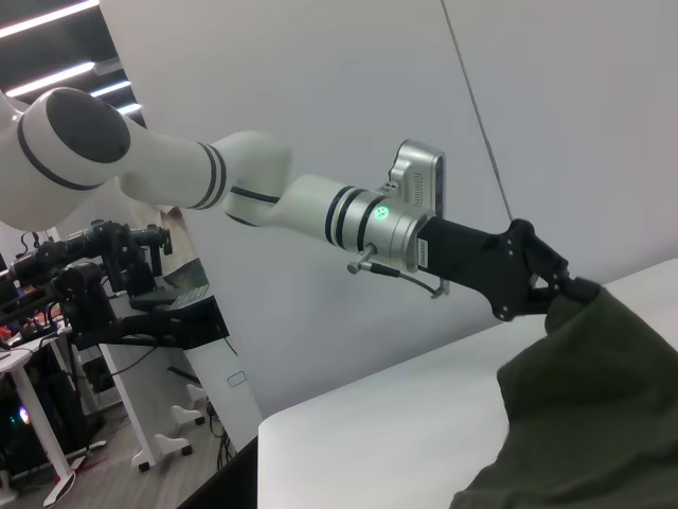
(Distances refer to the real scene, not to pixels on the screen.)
1. Point (380,62) is how far from point (639,252)? Say it as you would aloud.
Seventeen inches.
2. What's the camera depth reading for point (455,320)? Say it as you would aloud.
Thirty-four inches.
3. Distance between point (192,355) and point (279,483) please
Say it as you would aloud.
Forty-five inches.
